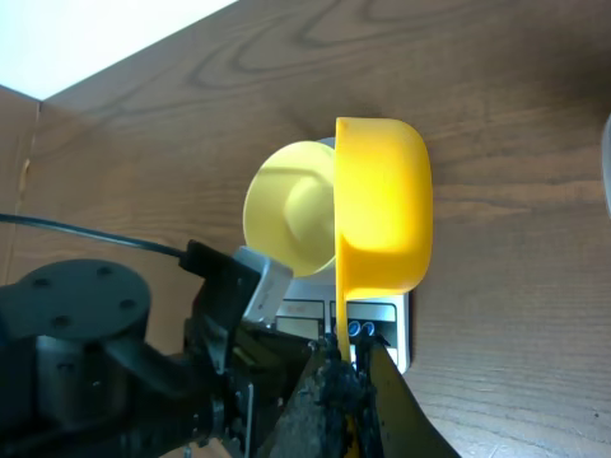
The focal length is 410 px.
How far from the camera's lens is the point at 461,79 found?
373 mm

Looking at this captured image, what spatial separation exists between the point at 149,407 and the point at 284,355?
9.2 cm

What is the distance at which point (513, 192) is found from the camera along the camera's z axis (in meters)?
0.33

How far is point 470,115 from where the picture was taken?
36.1 cm

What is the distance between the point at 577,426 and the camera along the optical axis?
0.28m

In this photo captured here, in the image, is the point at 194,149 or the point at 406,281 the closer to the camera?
the point at 406,281

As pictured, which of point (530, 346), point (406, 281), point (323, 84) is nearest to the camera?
point (406, 281)

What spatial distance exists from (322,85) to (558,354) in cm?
35.5

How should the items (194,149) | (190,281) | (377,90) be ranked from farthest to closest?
(194,149)
(190,281)
(377,90)

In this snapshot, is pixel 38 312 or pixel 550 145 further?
pixel 550 145

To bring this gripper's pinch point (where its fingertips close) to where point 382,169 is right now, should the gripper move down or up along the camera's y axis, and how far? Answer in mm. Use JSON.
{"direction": "up", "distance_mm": 48}

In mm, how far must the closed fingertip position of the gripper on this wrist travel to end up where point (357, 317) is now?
282

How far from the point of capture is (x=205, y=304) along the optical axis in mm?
281

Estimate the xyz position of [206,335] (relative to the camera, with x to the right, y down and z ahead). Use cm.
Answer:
(-6.5, 7.1, 28.0)

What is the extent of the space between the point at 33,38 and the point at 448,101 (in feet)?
2.35

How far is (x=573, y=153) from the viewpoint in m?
0.31

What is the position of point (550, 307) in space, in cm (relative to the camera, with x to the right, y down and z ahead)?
(18.5, 5.9, 29.8)

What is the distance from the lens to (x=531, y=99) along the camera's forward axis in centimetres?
33.2

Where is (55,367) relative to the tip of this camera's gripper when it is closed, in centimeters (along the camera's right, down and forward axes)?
(-11.2, 2.4, 8.6)

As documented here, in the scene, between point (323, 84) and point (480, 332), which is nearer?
point (480, 332)

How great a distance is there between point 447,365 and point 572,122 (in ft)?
0.72

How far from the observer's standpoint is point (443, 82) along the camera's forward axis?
0.38 metres

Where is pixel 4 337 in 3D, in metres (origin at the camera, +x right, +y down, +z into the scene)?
(-0.116, 0.042, 0.168)

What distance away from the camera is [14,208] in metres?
0.90

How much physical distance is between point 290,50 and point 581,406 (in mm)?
471

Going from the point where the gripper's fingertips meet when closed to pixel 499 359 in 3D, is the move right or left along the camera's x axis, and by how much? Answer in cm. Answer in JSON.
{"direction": "right", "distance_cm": 14.5}

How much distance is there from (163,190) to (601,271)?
541 mm
